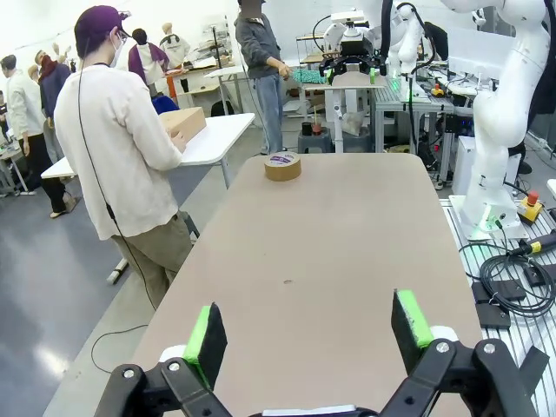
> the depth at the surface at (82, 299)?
184 cm.
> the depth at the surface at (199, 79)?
398 cm.
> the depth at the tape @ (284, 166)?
91 cm.
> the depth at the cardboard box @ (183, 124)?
136 cm.
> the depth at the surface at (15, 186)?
360 cm.
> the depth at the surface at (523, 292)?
60 cm.
